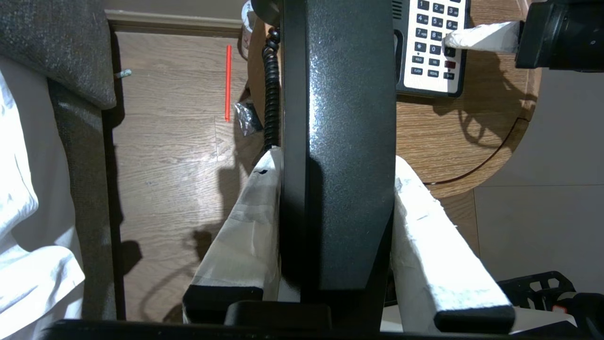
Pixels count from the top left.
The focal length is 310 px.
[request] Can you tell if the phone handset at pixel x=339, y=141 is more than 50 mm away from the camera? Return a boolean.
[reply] True
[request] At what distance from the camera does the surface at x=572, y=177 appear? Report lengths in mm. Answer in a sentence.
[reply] Looking through the camera, the surface at x=572, y=177 is about 804 mm away.
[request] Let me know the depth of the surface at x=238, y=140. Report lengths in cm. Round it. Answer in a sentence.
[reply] From the viewpoint of this photo, the surface at x=238, y=140 is 91 cm away.
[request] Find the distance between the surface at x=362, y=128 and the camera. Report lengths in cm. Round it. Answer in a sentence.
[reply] The surface at x=362, y=128 appears at a camera distance of 9 cm.
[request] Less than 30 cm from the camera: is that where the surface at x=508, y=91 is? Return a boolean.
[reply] False
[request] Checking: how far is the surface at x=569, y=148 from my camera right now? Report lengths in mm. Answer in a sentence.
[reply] The surface at x=569, y=148 is at a depth of 804 mm.
